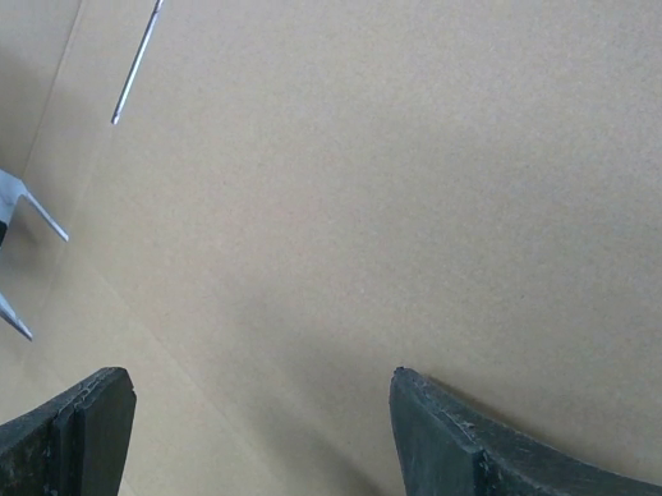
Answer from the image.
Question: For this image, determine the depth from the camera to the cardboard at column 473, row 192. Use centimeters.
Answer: ~14.5 cm.

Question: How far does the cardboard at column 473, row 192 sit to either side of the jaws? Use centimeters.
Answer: 5.6 cm to the right.

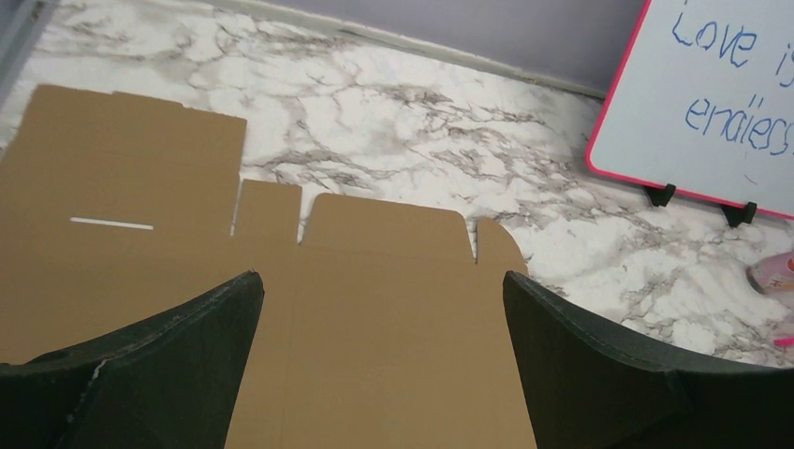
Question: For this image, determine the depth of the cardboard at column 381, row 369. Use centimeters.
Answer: ~34.5 cm.

